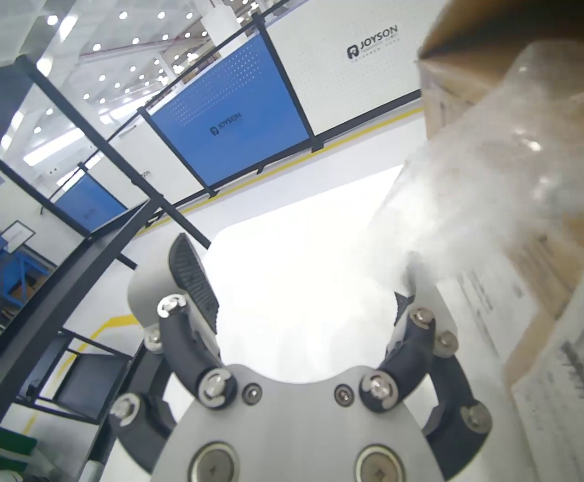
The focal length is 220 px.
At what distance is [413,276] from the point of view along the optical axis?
10.1cm

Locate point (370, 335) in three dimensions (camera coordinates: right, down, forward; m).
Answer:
(0.063, 0.083, 0.190)

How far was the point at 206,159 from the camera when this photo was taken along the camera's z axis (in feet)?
8.175

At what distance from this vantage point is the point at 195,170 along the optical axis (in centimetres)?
260.7

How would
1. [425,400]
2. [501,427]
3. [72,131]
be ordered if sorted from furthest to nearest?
[72,131] → [425,400] → [501,427]

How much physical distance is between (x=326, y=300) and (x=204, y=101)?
8.133 feet

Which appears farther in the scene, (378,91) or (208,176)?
(208,176)

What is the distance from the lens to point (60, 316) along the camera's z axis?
309 millimetres

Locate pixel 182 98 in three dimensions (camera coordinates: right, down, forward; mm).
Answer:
(-1126, -1380, 2036)

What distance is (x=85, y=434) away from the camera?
1048 mm

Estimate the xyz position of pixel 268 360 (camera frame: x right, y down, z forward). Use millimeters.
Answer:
(-31, 122, 220)

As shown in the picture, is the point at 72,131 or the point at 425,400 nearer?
the point at 425,400

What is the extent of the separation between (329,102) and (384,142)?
679mm

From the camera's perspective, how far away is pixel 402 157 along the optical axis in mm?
1469

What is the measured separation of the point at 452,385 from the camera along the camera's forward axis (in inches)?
2.89

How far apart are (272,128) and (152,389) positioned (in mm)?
2442

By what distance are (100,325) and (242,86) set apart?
238.7 centimetres

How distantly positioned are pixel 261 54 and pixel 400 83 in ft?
3.941

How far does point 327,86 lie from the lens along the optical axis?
1.880m

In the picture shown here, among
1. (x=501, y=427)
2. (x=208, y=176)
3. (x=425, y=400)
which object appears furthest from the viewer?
(x=208, y=176)

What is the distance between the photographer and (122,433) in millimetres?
60

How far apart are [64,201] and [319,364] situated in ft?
13.000

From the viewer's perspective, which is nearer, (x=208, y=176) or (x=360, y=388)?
(x=360, y=388)
